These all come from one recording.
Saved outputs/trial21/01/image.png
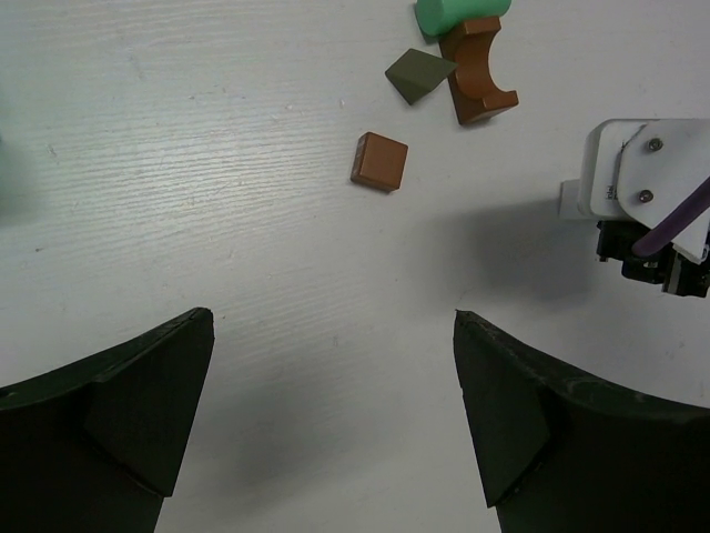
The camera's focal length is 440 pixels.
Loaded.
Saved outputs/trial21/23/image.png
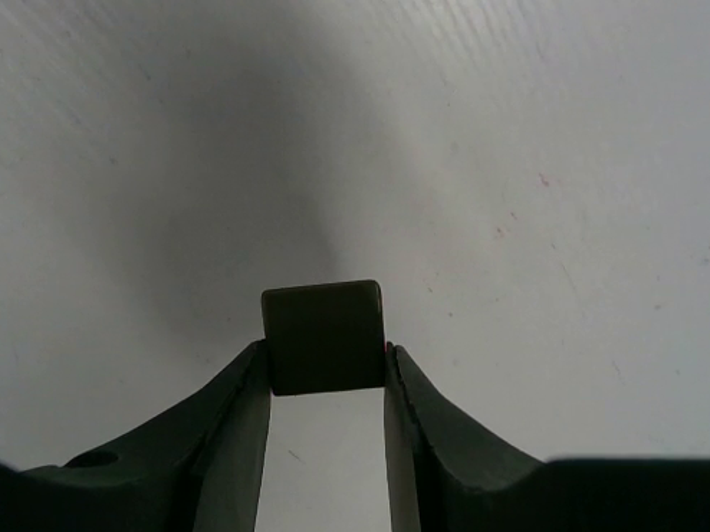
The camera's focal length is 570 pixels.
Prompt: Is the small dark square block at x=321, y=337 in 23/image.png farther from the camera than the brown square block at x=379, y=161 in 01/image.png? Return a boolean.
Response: False

